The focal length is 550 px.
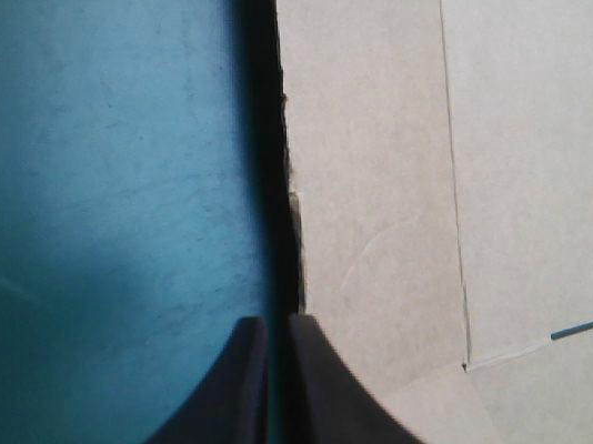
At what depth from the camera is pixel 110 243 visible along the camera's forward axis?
194mm

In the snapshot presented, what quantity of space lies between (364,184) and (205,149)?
0.076 m

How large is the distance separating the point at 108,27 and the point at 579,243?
0.270m

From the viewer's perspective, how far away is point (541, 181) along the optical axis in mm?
301

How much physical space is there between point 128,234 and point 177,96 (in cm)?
5.4

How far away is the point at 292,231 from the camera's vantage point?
0.226 m

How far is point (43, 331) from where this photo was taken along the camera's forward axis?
0.592ft

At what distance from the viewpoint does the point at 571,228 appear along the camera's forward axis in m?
0.314

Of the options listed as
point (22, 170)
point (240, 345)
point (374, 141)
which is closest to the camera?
point (240, 345)

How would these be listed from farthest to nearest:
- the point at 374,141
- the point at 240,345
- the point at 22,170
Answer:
1. the point at 374,141
2. the point at 22,170
3. the point at 240,345

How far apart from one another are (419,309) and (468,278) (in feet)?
0.112

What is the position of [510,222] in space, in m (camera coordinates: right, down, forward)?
(0.110, 0.000, 0.291)

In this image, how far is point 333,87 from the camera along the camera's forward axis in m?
0.235

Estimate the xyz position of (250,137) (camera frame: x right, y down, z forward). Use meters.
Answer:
(-0.018, -0.033, 0.215)

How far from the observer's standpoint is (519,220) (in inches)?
11.57

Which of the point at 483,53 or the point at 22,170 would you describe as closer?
the point at 22,170

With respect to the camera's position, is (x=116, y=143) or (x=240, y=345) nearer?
(x=240, y=345)

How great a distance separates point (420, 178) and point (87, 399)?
0.170 meters

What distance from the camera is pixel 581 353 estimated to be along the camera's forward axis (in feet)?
1.055

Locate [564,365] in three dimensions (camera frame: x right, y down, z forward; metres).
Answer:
(0.148, 0.080, 0.315)

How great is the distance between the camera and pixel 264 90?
0.217m

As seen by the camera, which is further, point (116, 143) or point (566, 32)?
point (566, 32)

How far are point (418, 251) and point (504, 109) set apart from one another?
9.0 cm
